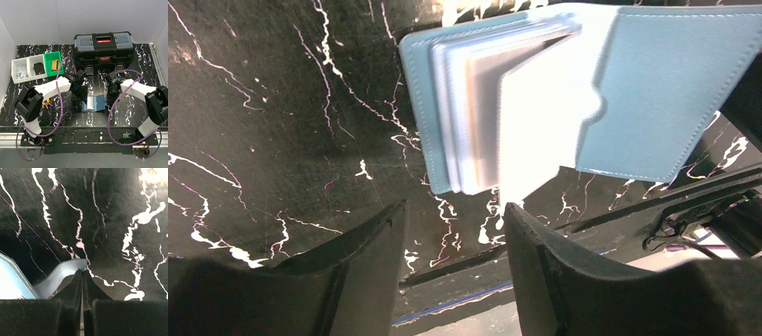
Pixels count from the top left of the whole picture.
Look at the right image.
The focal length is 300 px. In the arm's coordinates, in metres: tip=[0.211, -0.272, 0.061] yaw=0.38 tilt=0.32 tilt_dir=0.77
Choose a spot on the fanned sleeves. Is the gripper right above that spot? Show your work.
Fanned sleeves: at (468, 119)
Where the gripper would land: (436, 160)
Offset right in the picture ≈ 0.016 m
Offset up in the picture ≈ 0.031 m
Picture right, in the arm's axes = (cos(yaw), sin(yaw)) = (cos(0.38), sin(0.38)) = (0.929, 0.371)
Picture up, in the arm's axes = (-sin(yaw), cos(yaw)) = (-0.371, 0.929)
Move = offset right × picture right + offset up × picture up = 0.016 × (0.929, 0.371) + 0.031 × (-0.371, 0.929) = (0.003, 0.035) m
New position = tip + move = (0.211, -0.272) + (0.003, 0.035) = (0.214, -0.237) m
Length of the move = √(0.003² + 0.035²) = 0.035 m
Lined up (within 0.02 m)? 0.035 ≥ 0.02, so no
